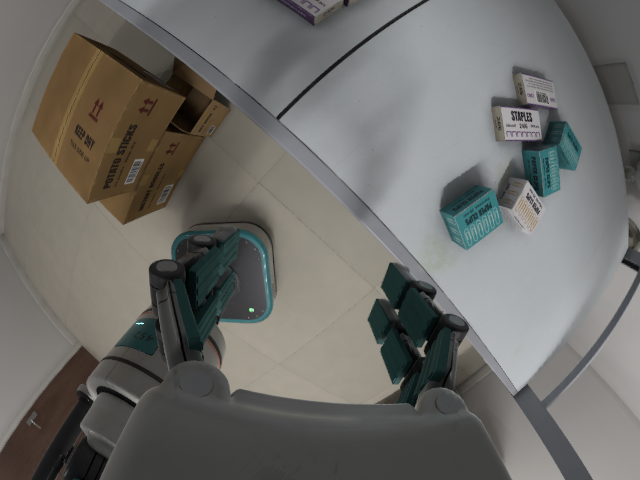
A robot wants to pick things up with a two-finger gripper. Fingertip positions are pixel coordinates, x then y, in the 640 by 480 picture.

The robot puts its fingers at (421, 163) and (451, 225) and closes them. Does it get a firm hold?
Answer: No

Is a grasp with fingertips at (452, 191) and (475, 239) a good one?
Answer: Yes

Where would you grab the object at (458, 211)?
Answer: [[458, 255], [470, 170]]

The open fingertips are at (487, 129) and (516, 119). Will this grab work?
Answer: No

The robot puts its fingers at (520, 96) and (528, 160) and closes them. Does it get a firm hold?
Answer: No

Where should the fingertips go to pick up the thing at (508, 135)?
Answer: [[500, 92], [508, 157]]

